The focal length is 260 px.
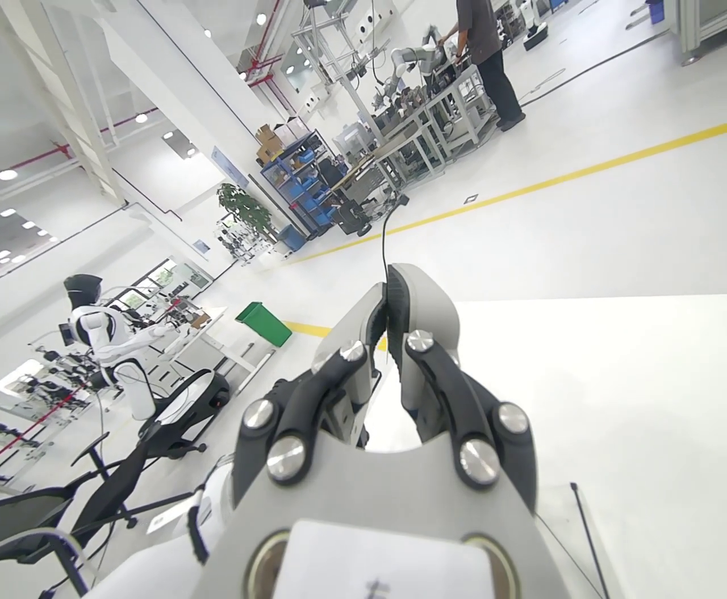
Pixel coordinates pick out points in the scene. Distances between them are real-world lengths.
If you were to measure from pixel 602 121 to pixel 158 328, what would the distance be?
3.893 meters

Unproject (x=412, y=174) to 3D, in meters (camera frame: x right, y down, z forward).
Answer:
(0.443, -1.752, 4.204)

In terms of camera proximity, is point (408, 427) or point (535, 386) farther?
point (408, 427)

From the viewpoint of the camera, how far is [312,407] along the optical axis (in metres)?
0.070

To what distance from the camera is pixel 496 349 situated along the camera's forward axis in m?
0.396

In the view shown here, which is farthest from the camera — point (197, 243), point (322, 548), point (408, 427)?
point (197, 243)

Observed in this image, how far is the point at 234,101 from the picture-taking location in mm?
4548

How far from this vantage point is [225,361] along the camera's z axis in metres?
2.979

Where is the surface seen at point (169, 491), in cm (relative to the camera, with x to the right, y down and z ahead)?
(-157.4, 154.2, 184.6)

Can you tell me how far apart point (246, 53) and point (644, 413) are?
8372mm

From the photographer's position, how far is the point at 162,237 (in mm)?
5789

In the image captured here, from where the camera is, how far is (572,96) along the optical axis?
2.700 meters

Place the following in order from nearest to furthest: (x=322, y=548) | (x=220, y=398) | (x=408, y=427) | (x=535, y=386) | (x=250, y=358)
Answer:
(x=322, y=548), (x=535, y=386), (x=408, y=427), (x=220, y=398), (x=250, y=358)

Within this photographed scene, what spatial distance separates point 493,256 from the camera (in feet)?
5.439

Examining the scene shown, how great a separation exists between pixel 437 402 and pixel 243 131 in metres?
5.984

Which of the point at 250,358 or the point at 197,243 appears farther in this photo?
the point at 197,243

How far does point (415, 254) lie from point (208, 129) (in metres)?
4.531

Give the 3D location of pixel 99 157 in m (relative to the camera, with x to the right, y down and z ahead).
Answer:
(-5.722, -2.458, 5.054)

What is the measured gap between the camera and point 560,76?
10.880ft

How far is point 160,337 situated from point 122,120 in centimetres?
623.2

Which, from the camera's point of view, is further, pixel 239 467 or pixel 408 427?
pixel 408 427

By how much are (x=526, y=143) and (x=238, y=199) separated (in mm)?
5001

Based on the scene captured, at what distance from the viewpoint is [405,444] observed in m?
0.365
